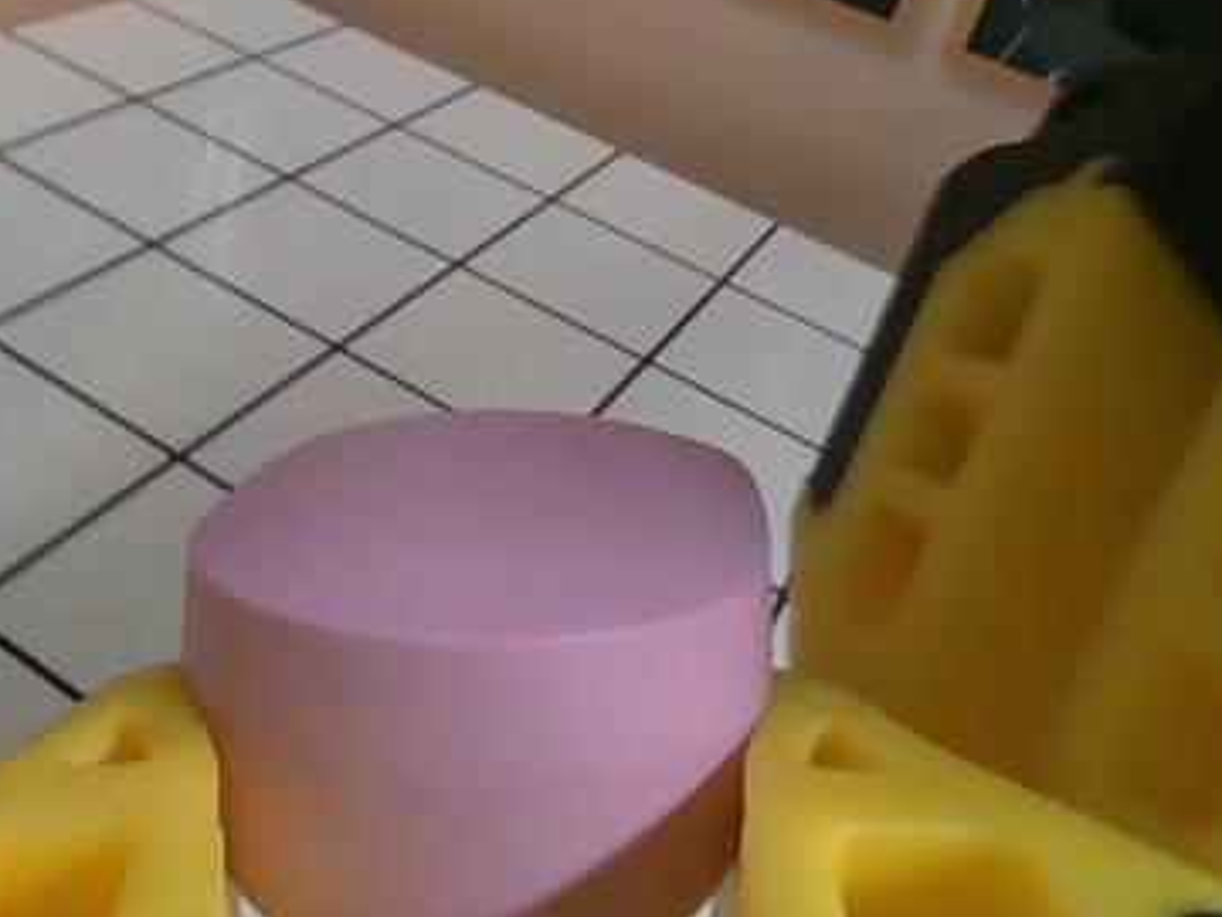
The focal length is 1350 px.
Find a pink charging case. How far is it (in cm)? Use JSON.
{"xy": [476, 643], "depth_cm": 7.2}
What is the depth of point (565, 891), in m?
0.076
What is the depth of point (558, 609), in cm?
7.5
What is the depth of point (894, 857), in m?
0.070
